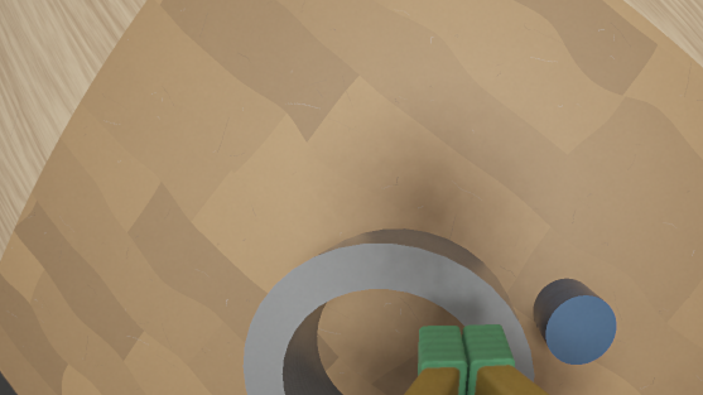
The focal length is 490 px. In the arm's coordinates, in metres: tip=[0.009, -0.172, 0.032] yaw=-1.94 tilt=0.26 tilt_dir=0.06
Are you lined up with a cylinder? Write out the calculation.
Cylinder: at (574, 321)
Going straight down, the gripper lands at: (458, 315)
Error right in the image ≈ 0.045 m
Error up in the image ≈ -0.008 m
Image right, in the arm's axes = (cos(yaw), sin(yaw)) = (cos(-1.94), sin(-1.94)) = (-0.361, -0.933)
Image up, in the arm's axes = (-sin(yaw), cos(yaw)) = (0.933, -0.361)
Move = error right × image right + error up × image up = 0.045 × (-0.361, -0.933) + (-0.008) × (0.933, -0.361) = (-0.024, -0.039) m
Target = tip + move = (0.009, -0.172) + (-0.024, -0.039) = (-0.015, -0.211) m
Length of the move = √((-0.024)² + (-0.039)²) = 0.046 m
Lined up (within 0.02 m)? 0.046 ≥ 0.02, so no
